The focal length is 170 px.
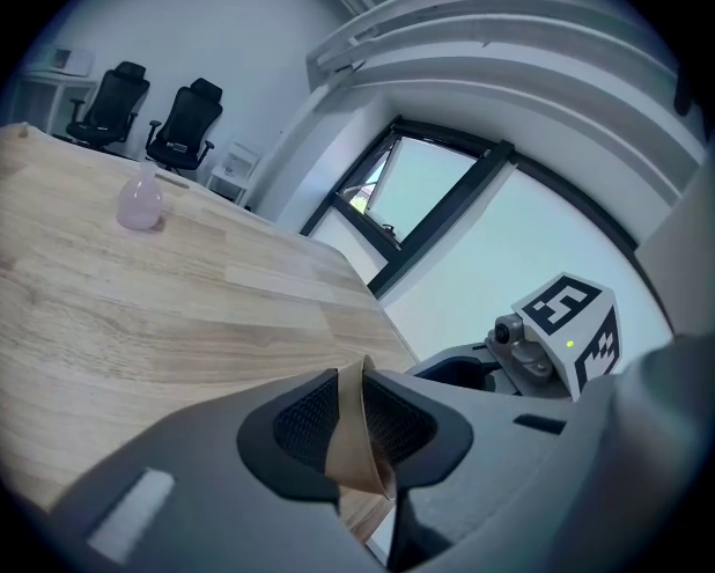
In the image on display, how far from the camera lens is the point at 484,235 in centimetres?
73.7

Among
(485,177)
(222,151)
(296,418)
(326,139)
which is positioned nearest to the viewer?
(296,418)

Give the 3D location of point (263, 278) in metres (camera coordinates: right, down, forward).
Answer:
(-0.175, -0.015, 0.300)

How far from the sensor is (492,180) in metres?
0.70

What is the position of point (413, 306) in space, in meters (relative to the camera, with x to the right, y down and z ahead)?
(0.300, 0.105, 0.908)

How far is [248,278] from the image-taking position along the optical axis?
27.1cm

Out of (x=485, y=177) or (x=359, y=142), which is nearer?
(x=485, y=177)

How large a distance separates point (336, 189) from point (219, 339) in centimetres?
146.9

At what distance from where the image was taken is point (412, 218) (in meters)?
1.17

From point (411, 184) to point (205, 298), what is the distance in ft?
4.54

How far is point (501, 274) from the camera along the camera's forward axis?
67.6 centimetres

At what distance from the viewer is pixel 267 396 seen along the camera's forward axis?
0.216 feet

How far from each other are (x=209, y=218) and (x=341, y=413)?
43.3 centimetres

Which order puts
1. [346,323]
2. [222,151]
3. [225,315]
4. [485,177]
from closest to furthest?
[225,315] < [346,323] < [485,177] < [222,151]

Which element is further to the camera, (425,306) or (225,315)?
(425,306)

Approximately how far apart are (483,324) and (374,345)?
613 mm

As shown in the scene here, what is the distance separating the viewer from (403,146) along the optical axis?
1.19 m

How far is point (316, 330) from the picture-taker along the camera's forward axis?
303mm

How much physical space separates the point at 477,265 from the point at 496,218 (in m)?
0.27

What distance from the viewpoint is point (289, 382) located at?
0.271 ft

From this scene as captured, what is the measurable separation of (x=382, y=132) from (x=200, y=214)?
1506 millimetres

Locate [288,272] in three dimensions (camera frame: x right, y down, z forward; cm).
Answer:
(-15.4, -3.1, 37.5)

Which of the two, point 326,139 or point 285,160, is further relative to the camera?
point 285,160
